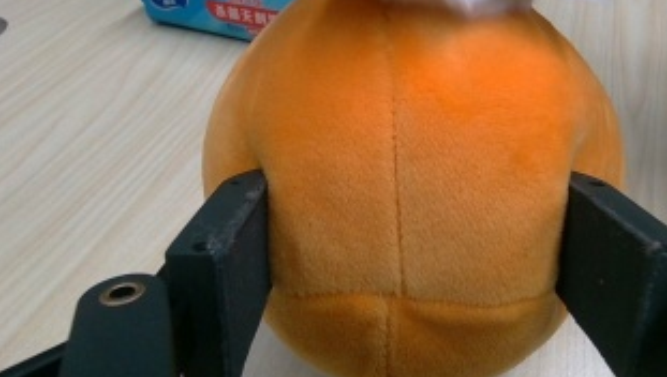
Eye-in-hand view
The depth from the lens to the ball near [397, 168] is 7.6 centimeters.
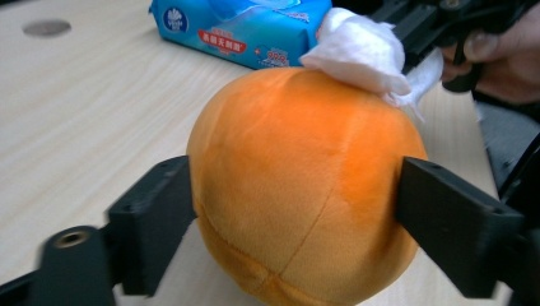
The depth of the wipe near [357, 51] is 10.2 centimeters.
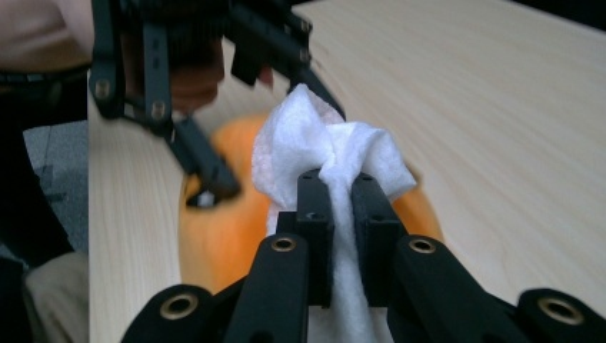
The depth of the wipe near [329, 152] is 9.5 centimeters.
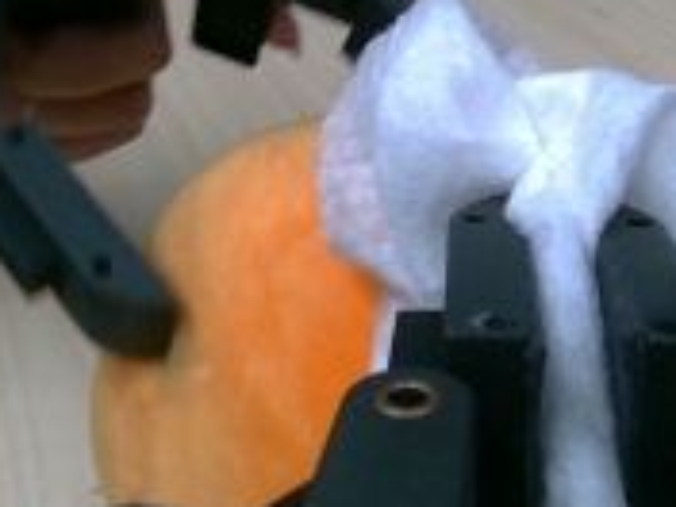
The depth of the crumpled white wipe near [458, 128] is 9.5 centimeters.
